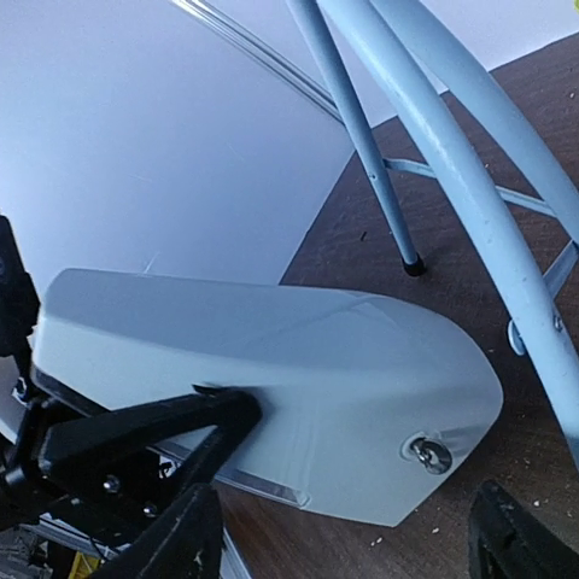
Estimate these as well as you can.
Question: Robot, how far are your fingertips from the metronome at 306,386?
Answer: 2.2 in

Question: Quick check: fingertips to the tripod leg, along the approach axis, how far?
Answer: 1.4 in

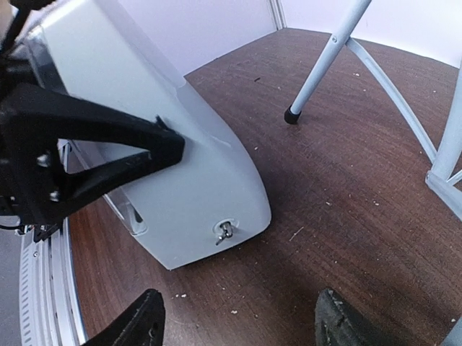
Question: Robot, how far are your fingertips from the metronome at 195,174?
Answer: 3.0 in

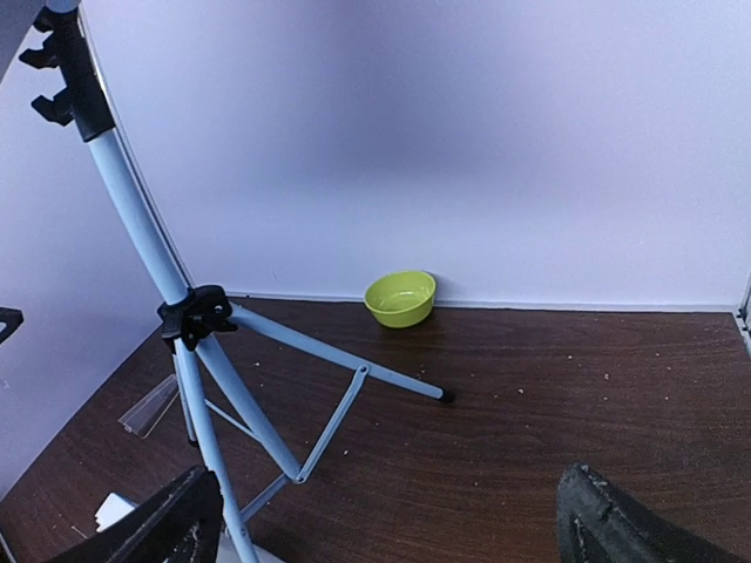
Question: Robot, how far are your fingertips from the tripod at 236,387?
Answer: 10.0 in

